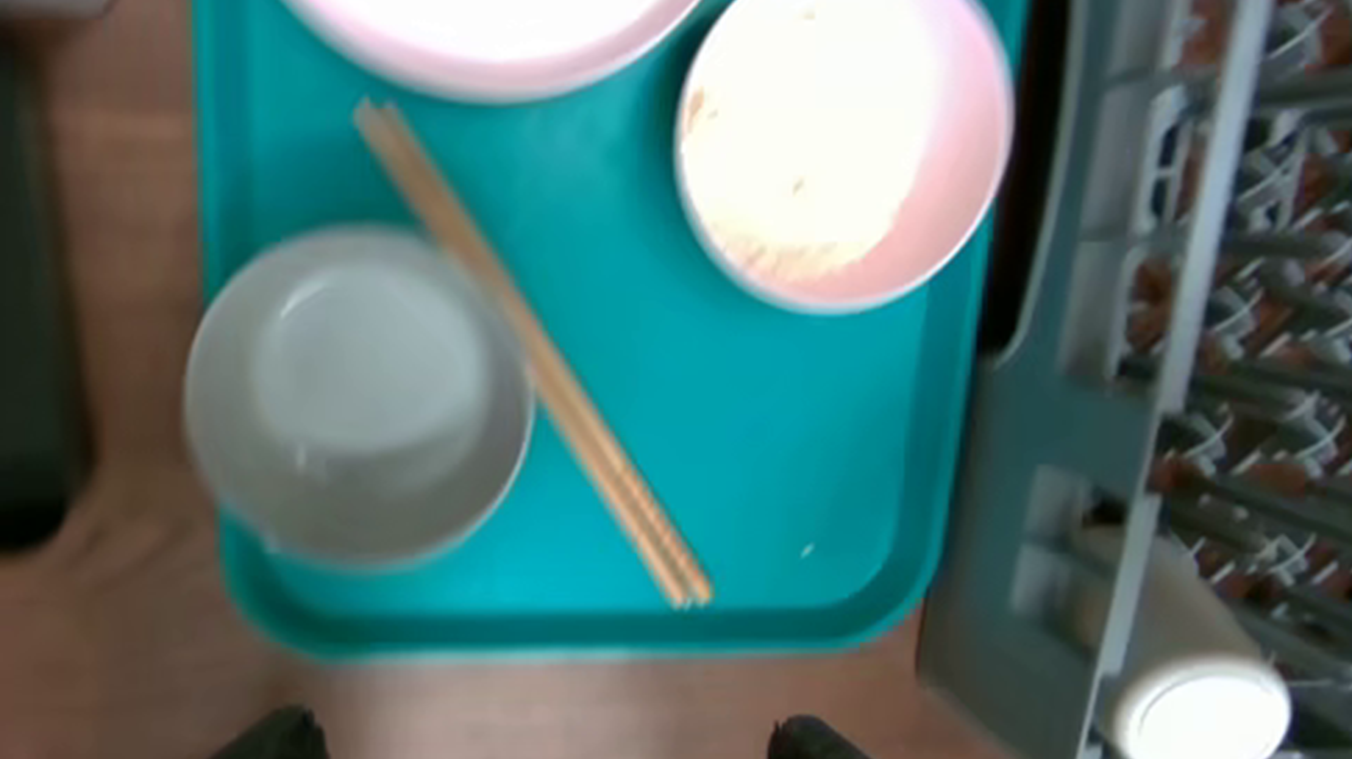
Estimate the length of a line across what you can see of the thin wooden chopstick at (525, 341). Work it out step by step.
True size ≈ 24.1 cm
Edges: (370, 105), (696, 602)
Size in the image = √((696 − 370)² + (602 − 105)²) = 594 px
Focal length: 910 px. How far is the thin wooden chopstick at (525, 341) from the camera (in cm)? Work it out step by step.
Distance from the camera = focal length × true size / size in the image = 910 × 24.1 / 594 = 36.9 cm
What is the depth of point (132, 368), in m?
0.35
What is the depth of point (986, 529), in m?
0.37
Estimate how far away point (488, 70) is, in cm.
32.6
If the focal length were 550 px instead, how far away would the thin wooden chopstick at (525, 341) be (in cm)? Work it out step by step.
Distance from the camera = focal length × true size / size in the image = 550 × 24.1 / 594 = 22.3 cm
